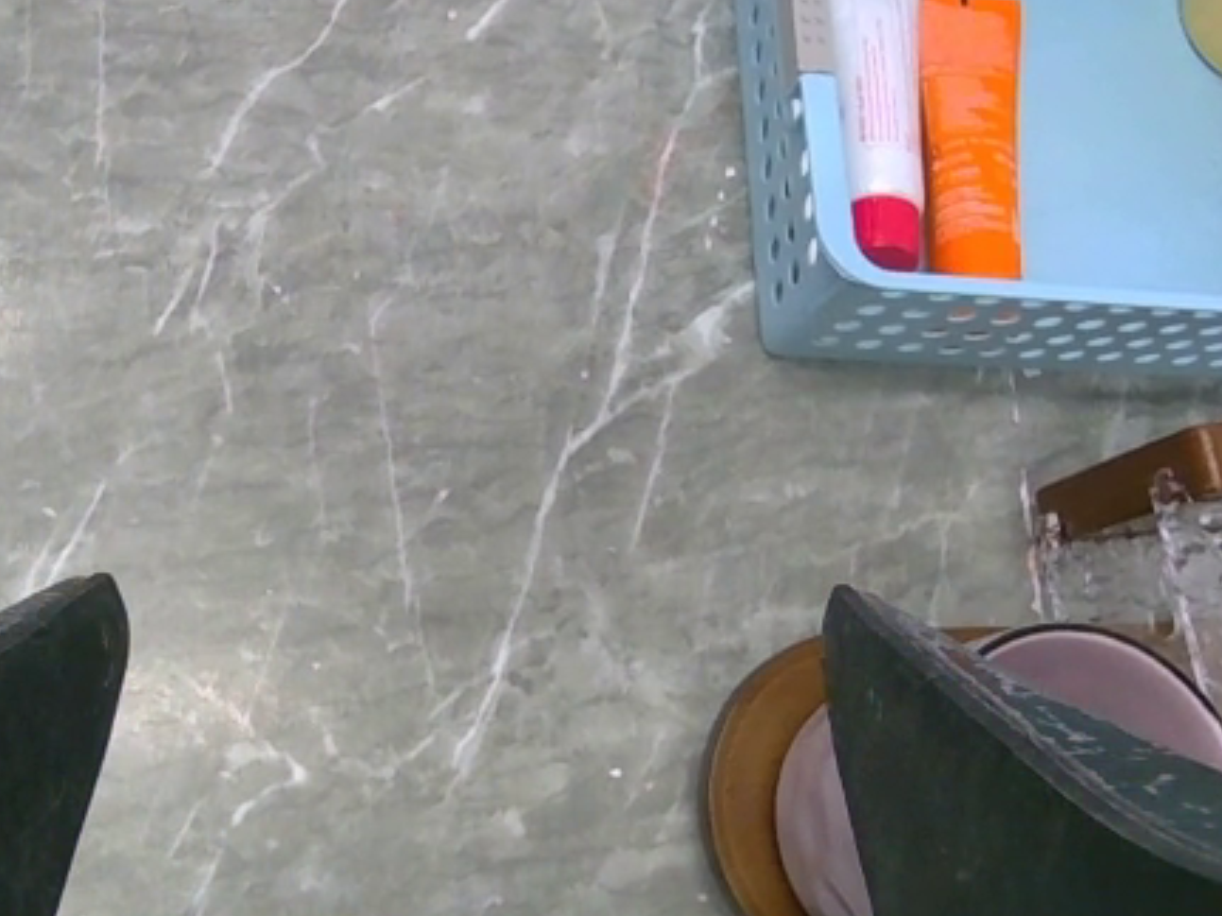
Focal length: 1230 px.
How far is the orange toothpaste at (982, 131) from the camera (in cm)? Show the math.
Actual size: about 3.2 cm
Opposite edges: (922, 131), (1016, 131)
Size in the image = 1016 - 922 = 94 px
Depth = focal length * actual size / size in the image = 1230 * 3.2 / 94 = 41.9 cm
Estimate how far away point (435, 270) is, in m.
0.399
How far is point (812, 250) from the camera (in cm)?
36.1
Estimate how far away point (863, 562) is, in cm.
40.2
